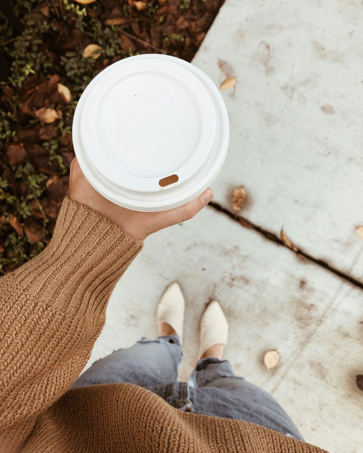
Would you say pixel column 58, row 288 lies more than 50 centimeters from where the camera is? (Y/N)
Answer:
N
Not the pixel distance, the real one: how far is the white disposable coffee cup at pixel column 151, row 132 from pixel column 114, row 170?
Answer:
3.0 centimeters
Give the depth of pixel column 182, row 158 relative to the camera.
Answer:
21.8 centimeters
